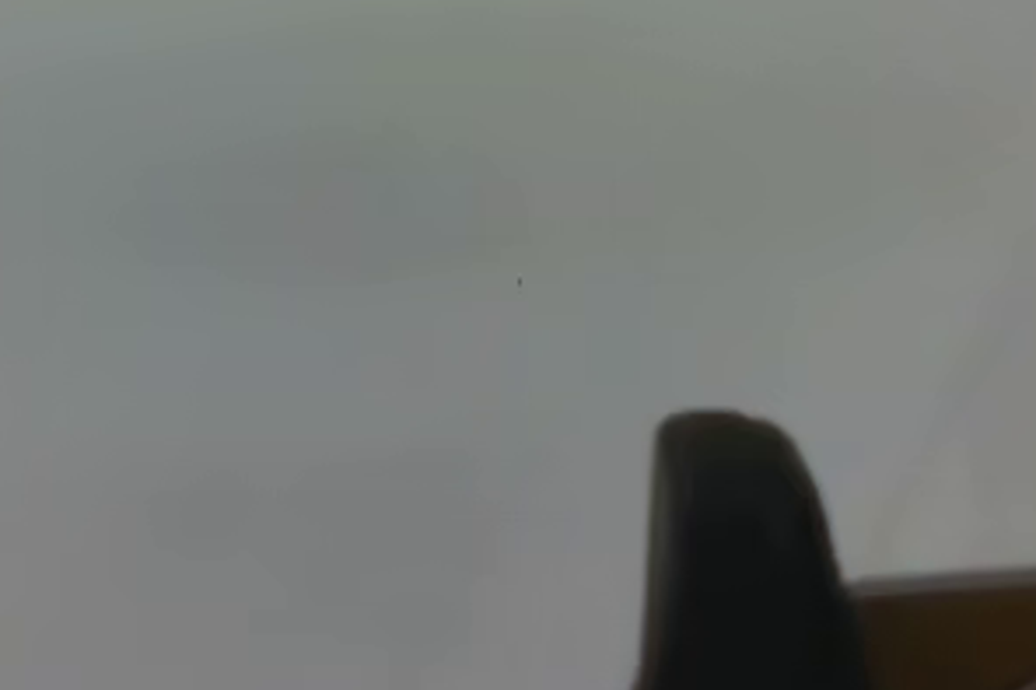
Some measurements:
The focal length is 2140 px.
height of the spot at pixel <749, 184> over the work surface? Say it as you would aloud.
zero centimetres
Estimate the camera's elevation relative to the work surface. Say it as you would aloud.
forty-six centimetres
